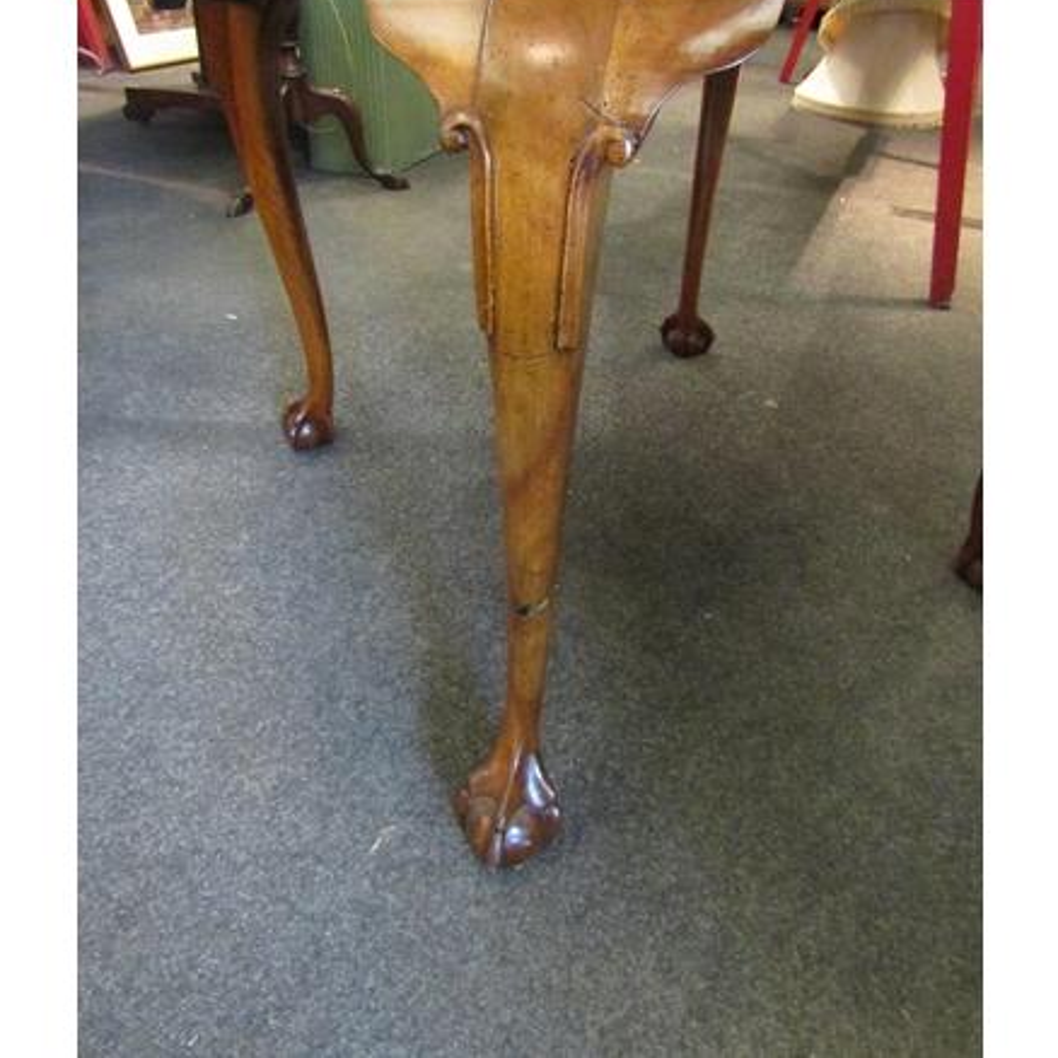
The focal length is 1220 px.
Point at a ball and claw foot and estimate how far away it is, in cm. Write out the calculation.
Location: (508, 812)
Endpoints: (489, 865), (532, 754)
Size in the image = √((532 - 489)² + (865 - 754)²) = 119 px
Actual size ≈ 8.9 cm
Depth = focal length × actual size / size in the image = 1220 × 8.9 / 119 = 91.2 cm
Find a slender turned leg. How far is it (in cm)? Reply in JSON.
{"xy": [544, 254], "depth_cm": 72.0}
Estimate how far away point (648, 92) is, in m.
0.689
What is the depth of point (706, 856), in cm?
92.6
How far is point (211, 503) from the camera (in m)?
1.266
